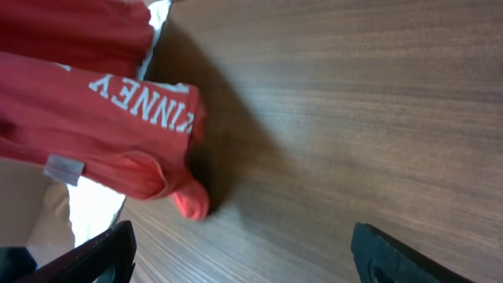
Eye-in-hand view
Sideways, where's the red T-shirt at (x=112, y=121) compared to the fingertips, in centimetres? Close to 16.7 cm left.
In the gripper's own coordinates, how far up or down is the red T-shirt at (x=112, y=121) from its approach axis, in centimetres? You'd move 3.5 cm down.
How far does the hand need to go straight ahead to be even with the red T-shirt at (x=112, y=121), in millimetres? 216 mm or so.
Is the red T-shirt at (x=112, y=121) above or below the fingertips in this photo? In the photo, the red T-shirt at (x=112, y=121) is above the fingertips.
